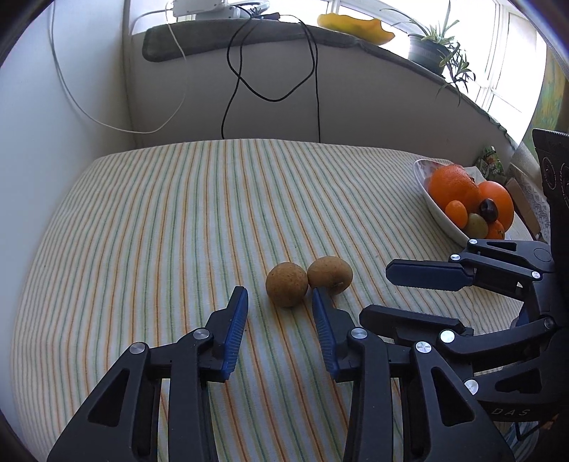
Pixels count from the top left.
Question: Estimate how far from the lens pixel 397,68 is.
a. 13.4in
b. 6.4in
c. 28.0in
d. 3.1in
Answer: a.

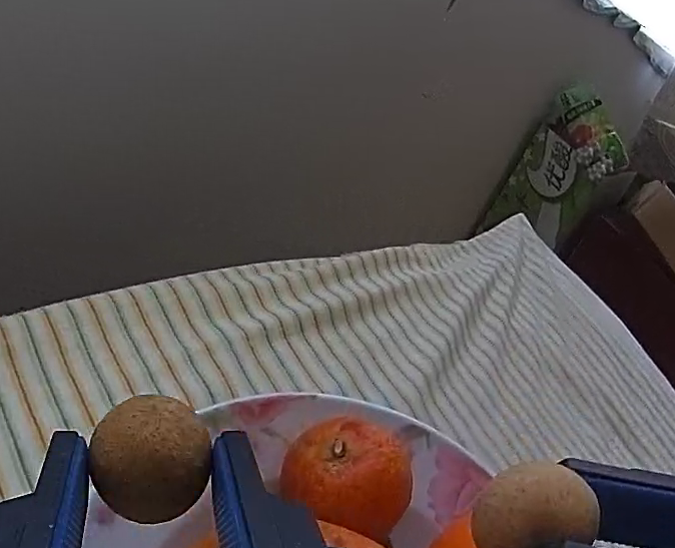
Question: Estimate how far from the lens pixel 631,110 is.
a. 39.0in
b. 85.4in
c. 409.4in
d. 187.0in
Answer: a.

